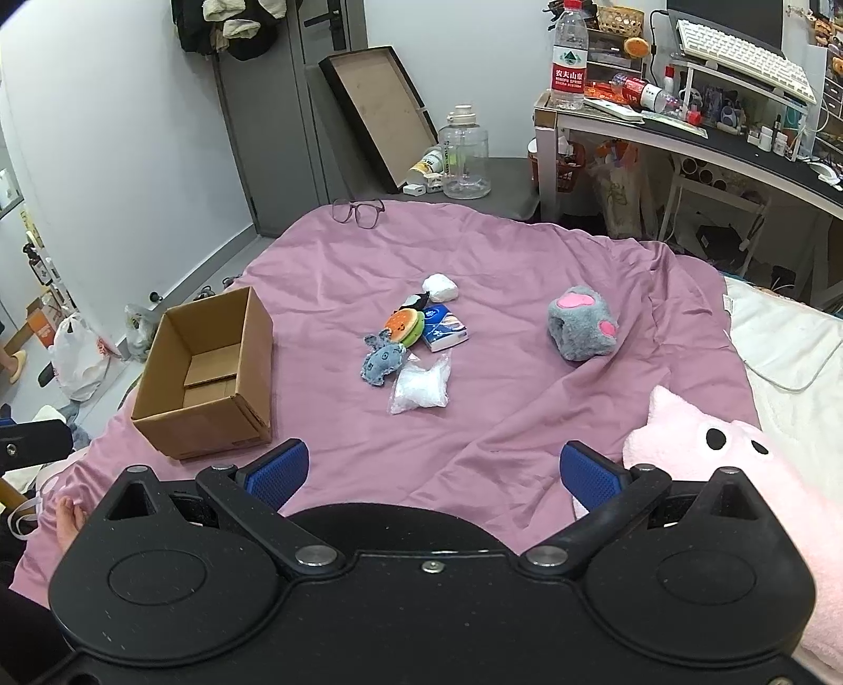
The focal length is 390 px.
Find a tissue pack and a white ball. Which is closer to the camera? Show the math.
Tissue pack: at (445, 333), depth ≈ 49.7 cm
White ball: at (440, 287), depth ≈ 56.8 cm
Depths: 49.7 < 56.8
Closer: tissue pack
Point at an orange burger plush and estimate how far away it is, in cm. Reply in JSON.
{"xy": [404, 325], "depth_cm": 49.1}
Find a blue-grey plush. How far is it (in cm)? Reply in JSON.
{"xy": [383, 360], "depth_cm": 46.8}
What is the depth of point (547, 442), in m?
0.391
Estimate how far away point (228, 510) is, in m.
0.066
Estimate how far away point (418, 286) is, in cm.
60.9
